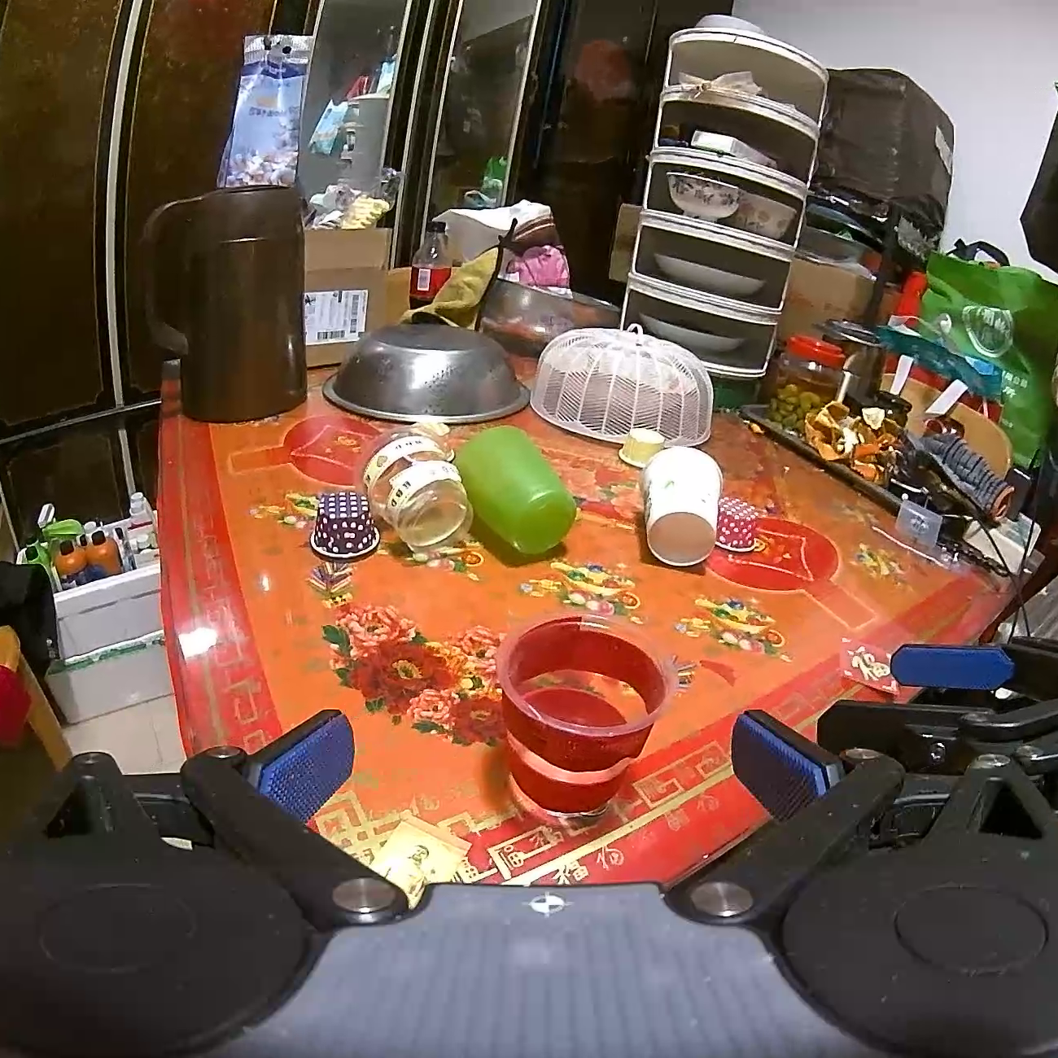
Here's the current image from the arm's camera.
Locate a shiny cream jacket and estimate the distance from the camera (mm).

no shiny cream jacket visible

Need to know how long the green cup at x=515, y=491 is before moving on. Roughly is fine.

~99 mm

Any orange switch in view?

no

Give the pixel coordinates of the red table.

x=786, y=603

